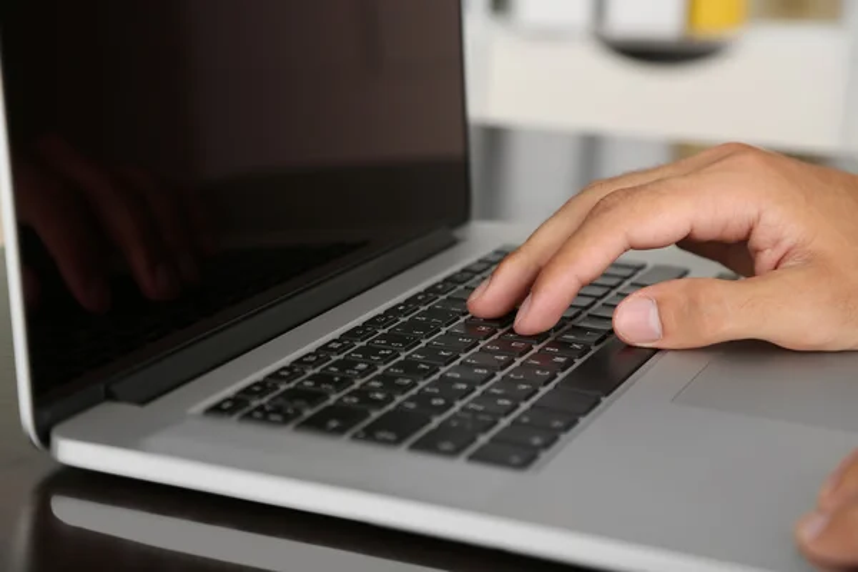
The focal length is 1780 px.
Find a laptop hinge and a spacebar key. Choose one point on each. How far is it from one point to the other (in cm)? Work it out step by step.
Laptop hinge: at (275, 321), depth ≈ 69.4 cm
Spacebar key: at (607, 368), depth ≈ 66.2 cm
Gap in the image plane ≈ 12.7 cm
Depth gap = 69.4 - 66.2 = 3.2 cm
Total distance = √(gap in the image plane² + depth gap²) = √(12.7² + 3.2²) = 13.1 cm
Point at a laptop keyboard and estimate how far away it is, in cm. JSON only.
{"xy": [458, 373], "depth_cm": 64.7}
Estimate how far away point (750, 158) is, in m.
0.750
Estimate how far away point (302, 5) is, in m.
0.747
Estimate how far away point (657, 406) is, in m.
0.625
